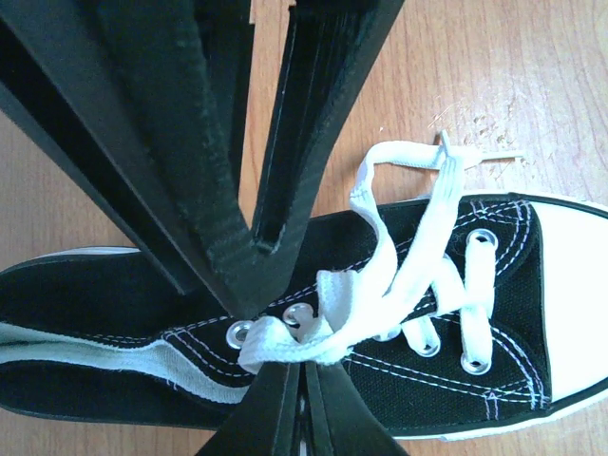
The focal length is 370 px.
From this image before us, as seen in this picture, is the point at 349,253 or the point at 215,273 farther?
the point at 349,253

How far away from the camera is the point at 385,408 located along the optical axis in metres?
0.128

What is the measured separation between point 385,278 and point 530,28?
0.159m

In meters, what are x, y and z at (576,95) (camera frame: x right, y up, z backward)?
(0.129, 0.063, -0.171)

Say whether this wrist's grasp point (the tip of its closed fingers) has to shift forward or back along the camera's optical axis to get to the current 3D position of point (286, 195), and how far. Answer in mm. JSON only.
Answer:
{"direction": "back", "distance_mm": 20}

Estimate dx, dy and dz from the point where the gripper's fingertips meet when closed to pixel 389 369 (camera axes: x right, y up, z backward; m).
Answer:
(0.030, -0.014, -0.034)

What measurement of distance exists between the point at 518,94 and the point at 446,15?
2.02 inches

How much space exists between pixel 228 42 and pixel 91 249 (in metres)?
0.101

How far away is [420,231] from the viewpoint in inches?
4.55

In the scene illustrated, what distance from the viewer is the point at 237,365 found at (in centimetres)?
10.1

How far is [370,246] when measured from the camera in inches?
4.94

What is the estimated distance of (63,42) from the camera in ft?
0.112

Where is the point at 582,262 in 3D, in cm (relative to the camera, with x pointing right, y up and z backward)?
(9.3, -1.1, -12.1)

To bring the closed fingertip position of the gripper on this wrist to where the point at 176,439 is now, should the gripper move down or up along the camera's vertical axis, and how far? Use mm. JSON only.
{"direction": "down", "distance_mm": 53}

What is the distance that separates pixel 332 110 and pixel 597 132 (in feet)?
0.545

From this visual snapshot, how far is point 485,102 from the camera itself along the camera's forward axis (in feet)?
0.563

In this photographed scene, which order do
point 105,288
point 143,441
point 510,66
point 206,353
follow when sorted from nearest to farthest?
point 206,353
point 105,288
point 143,441
point 510,66

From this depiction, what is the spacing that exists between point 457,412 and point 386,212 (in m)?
0.073

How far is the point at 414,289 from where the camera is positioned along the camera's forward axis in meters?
0.106

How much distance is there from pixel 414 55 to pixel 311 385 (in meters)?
0.162

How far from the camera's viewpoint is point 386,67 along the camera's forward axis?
0.174 m

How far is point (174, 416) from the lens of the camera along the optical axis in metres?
0.126

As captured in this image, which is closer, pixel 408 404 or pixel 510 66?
pixel 408 404

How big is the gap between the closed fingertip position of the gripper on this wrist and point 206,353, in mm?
29

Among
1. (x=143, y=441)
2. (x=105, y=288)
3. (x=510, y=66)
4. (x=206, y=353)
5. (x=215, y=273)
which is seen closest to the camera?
(x=215, y=273)

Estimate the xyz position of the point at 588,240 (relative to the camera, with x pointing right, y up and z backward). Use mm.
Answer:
(96, -4, -123)

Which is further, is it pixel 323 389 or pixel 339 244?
pixel 339 244
